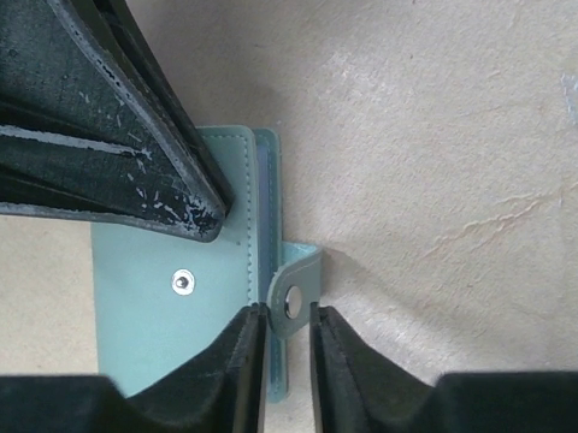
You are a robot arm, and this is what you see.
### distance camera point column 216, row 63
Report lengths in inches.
7.6 in

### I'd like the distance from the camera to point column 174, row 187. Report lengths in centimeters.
15.0 cm

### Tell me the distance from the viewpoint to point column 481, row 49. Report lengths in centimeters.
16.0 cm

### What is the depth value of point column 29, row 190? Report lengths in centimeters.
14.3 cm

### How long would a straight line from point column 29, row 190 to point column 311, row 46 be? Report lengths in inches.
4.0 in

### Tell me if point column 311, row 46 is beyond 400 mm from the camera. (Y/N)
N

